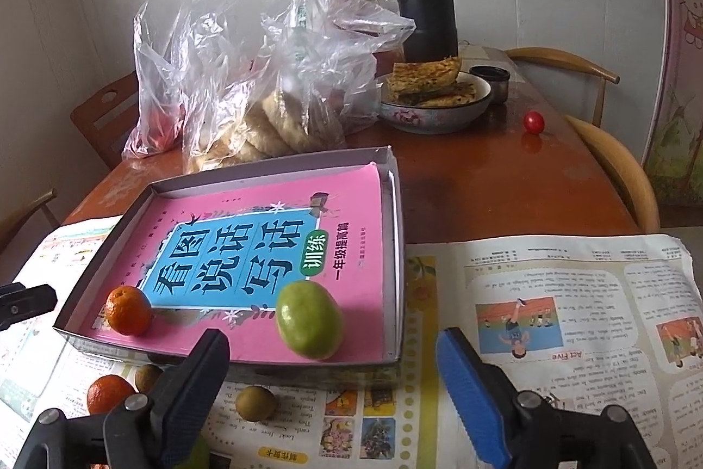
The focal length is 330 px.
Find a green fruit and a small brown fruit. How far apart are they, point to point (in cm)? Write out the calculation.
Green fruit: at (309, 319), depth ~ 18.3 cm
Small brown fruit: at (256, 402), depth ~ 17.6 cm
Gap across the image ~ 6.0 cm
Depth gap = 18.3 - 17.6 = 0.7 cm
Straight-line distance = sqrt(gap across the image**2 + depth gap**2) = sqrt(6.0**2 + 0.7**2) = 6.0 cm
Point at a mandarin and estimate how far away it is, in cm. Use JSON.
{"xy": [128, 310], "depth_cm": 22.4}
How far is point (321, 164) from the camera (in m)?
0.343
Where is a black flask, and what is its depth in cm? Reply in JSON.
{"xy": [424, 0], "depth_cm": 42.4}
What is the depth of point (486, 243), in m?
0.258
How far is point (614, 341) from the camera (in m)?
0.169
